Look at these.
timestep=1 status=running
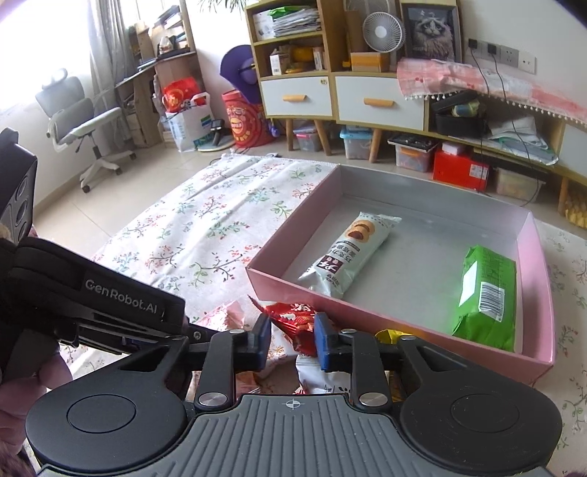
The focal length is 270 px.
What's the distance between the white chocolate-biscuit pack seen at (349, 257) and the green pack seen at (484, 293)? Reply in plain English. The green pack seen at (484, 293) lies at a distance from the white chocolate-biscuit pack seen at (349, 257) of about 11.5 cm.
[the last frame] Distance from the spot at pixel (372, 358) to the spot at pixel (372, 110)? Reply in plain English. Measured in 3D, the distance from the spot at pixel (372, 110) to the spot at pixel (372, 358) is 107.2 cm.
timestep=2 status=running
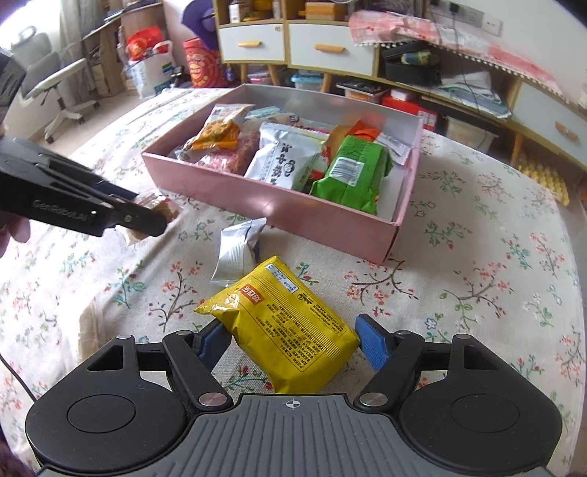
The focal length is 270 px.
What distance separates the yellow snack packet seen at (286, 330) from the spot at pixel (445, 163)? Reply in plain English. The yellow snack packet seen at (286, 330) and the spot at pixel (445, 163) sit about 28.6 cm from each other.
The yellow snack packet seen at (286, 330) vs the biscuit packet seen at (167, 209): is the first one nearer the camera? yes
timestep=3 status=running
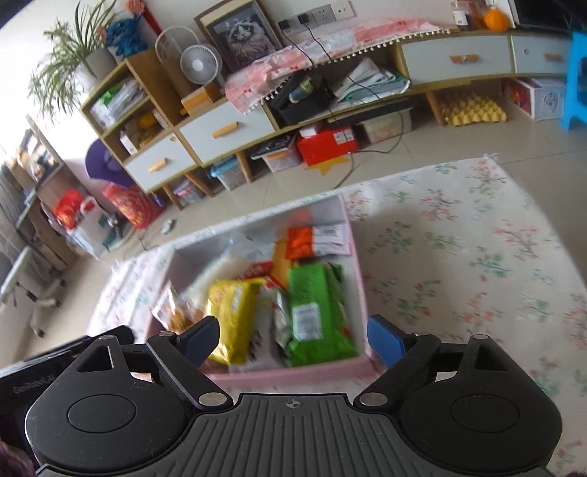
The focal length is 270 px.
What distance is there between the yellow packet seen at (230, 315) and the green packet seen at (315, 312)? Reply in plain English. The vector from the yellow packet seen at (230, 315) to the green packet seen at (315, 312) has a length of 7.3 cm.
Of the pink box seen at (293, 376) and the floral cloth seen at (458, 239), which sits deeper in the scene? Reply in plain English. When the pink box seen at (293, 376) and the floral cloth seen at (458, 239) are compared by camera distance, the farther is the floral cloth.
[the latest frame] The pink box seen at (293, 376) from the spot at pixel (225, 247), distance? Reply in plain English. The distance of the pink box seen at (293, 376) from the spot at pixel (225, 247) is about 22.1 cm.
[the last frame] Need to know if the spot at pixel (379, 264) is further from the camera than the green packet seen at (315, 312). yes
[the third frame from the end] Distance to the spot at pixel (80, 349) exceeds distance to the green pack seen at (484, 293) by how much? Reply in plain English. The camera's distance to the spot at pixel (80, 349) is greater than its distance to the green pack seen at (484, 293) by 5.9 cm.
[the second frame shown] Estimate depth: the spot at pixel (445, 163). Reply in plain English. By my estimate, the spot at pixel (445, 163) is 28.2 cm from the camera.
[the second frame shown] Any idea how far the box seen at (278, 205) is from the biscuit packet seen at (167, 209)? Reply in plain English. The biscuit packet seen at (167, 209) lies at a distance from the box seen at (278, 205) of about 8.5 cm.
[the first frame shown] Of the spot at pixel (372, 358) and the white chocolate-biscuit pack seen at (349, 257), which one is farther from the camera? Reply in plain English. For the white chocolate-biscuit pack seen at (349, 257) versus the spot at pixel (372, 358), the deeper object is the white chocolate-biscuit pack seen at (349, 257).
